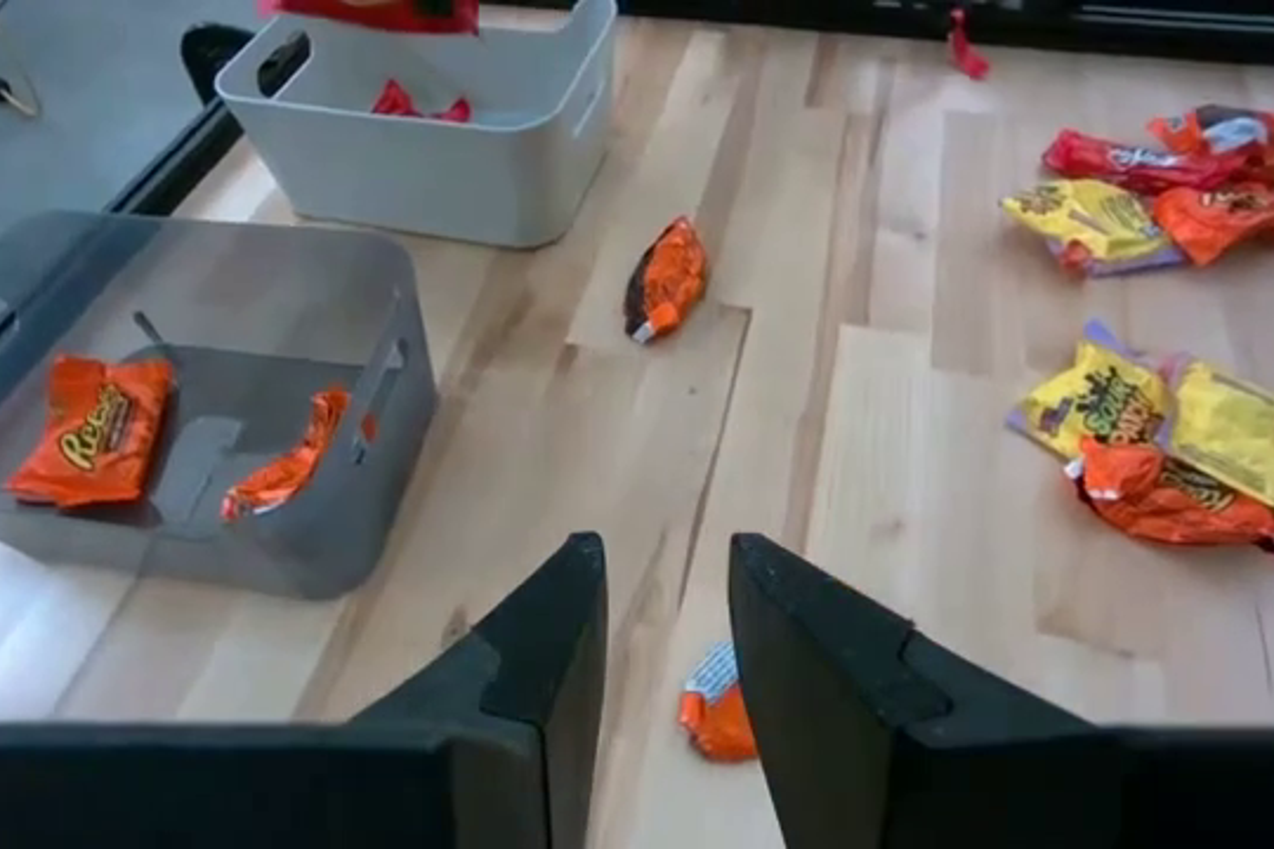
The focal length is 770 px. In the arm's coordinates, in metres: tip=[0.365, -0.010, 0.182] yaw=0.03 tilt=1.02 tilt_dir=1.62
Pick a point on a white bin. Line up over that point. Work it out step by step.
White bin: at (480, 180)
Spot straight below the gripper: (652, 831)
Error right in the image ~ -0.074 m
Error up in the image ~ 0.286 m
Image right, in the arm's axes = (cos(yaw), sin(yaw)) = (cos(0.03), sin(0.03)) = (1.000, 0.030)
Image up, in the arm's axes = (-sin(yaw), cos(yaw)) = (-0.030, 1.000)
Move = error right * image right + error up * image up = -0.074 * (1.000, 0.030) + 0.286 * (-0.030, 1.000) = (-0.083, 0.284) m
Target = tip + move = (0.365, -0.010) + (-0.083, 0.284) = (0.282, 0.274) m
Length of the move = sqrt((-0.083)**2 + 0.284**2) = 0.296 m
Already lined up (within 0.02 m)? 0.296 >= 0.02, so no
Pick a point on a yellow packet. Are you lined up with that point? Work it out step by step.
Yellow packet: at (1102, 399)
Spot straight below the gripper: (652, 831)
Error right in the image ~ 0.202 m
Error up in the image ~ 0.161 m
Image right, in the arm's axes = (cos(yaw), sin(yaw)) = (cos(0.03), sin(0.03)) = (1.000, 0.030)
Image up, in the arm's axes = (-sin(yaw), cos(yaw)) = (-0.030, 1.000)
Move = error right * image right + error up * image up = 0.202 * (1.000, 0.030) + 0.161 * (-0.030, 1.000) = (0.197, 0.167) m
Target = tip + move = (0.365, -0.010) + (0.197, 0.167) = (0.562, 0.157) m
Length of the move = sqrt(0.197**2 + 0.167**2) = 0.258 m
Lined up (within 0.02 m)? 0.258 >= 0.02, so no
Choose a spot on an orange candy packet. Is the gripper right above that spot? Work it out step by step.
Orange candy packet: at (86, 468)
Spot straight below the gripper: (652, 831)
Error right in the image ~ -0.241 m
Error up in the image ~ 0.141 m
Image right, in the arm's axes = (cos(yaw), sin(yaw)) = (cos(0.03), sin(0.03)) = (1.000, 0.030)
Image up, in the arm's axes = (-sin(yaw), cos(yaw)) = (-0.030, 1.000)
Move = error right * image right + error up * image up = -0.241 * (1.000, 0.030) + 0.141 * (-0.030, 1.000) = (-0.245, 0.134) m
Target = tip + move = (0.365, -0.010) + (-0.245, 0.134) = (0.120, 0.124) m
Length of the move = sqrt((-0.245)**2 + 0.134**2) = 0.279 m
Lined up (within 0.02 m)? 0.279 >= 0.02, so no
